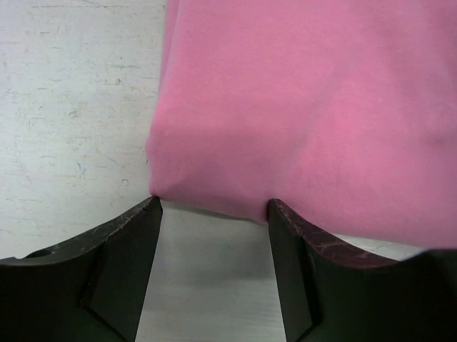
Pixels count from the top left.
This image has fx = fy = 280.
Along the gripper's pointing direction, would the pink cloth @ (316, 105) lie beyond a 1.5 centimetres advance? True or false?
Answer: true
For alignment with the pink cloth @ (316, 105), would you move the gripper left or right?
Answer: right
